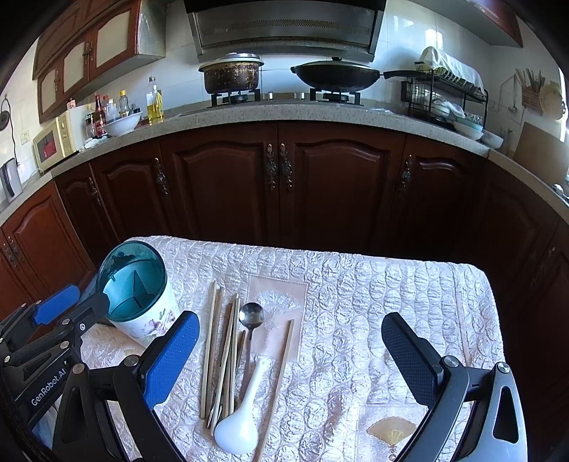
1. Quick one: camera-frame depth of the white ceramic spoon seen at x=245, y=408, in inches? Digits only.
8.9
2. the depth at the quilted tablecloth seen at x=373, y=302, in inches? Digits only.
13.1
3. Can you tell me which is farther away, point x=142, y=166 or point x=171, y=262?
point x=142, y=166
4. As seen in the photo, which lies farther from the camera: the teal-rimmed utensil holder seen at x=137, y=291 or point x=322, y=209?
point x=322, y=209
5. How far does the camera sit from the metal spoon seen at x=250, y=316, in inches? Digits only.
12.8
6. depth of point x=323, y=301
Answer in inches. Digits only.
13.5
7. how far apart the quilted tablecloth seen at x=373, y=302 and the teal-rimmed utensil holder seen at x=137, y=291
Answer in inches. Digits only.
15.0
